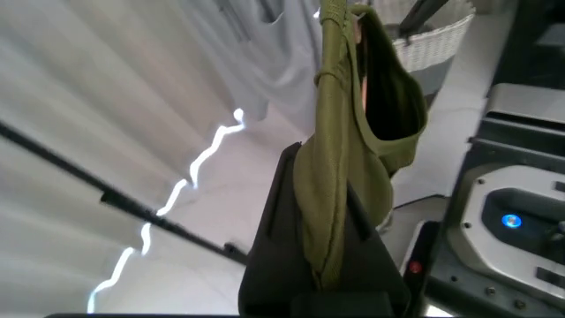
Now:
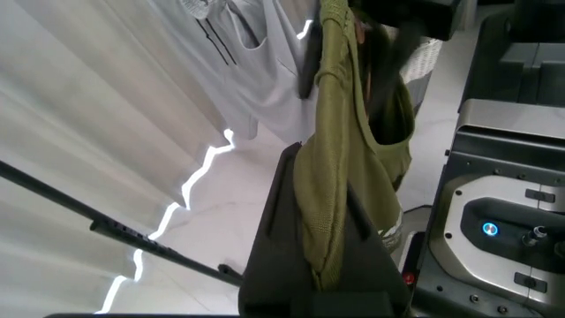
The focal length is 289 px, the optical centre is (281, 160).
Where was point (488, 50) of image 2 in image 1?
[523, 32]
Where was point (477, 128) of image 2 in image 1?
[505, 115]
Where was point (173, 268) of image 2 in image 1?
[180, 245]
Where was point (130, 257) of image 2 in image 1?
[138, 231]
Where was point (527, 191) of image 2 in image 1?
[556, 183]
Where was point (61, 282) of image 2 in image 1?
[72, 251]
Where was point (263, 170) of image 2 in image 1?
[271, 154]
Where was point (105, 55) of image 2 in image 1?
[117, 27]
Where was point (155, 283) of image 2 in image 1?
[162, 257]
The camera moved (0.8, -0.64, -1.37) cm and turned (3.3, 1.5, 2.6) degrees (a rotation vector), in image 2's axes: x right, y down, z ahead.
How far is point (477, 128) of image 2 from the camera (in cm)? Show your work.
Match in image 1: (505, 115)
Lens distortion: small
Without the rotation = (505, 115) rotated by (-3.3, -1.5, -2.6) degrees = (490, 123)
Shift in x = 490 − 477 = 13 px
Pixels from centre = 490 − 281 = 209 px
Depth = (focal length × move right − pixels from centre × move ahead) ÷ shift = (289 × 0.8 − 209 × (-1.37)) ÷ 13 = (231.2 − (-286.33)) ÷ 13 = 517.53 ÷ 13 = 39.8 cm
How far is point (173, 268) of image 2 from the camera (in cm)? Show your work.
Match in image 1: (180, 245)
Lens distortion: small
Without the rotation = (180, 245) rotated by (-3.3, -1.5, -2.6) degrees = (174, 269)
Shift in x = 174 − 173 = 1 px, too small to triangulate
Depth by eye ≈ 135.5 cm
